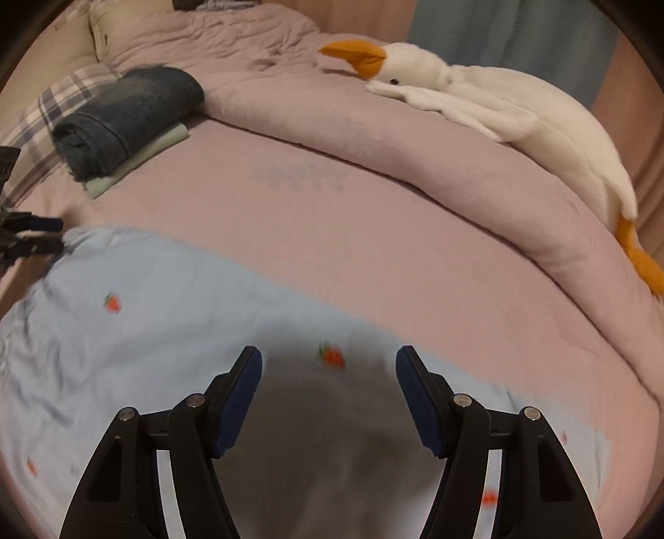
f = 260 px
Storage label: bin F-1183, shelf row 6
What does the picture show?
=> A robot gripper is over a bed with pink bedding, a light blue cloth with small red prints, folded clothes and a white plush bird.
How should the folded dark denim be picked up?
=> From both sides, keeping it folded
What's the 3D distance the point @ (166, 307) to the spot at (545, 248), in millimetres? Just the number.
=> 367
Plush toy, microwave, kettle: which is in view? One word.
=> Plush
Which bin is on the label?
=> The label says bin F-1183.
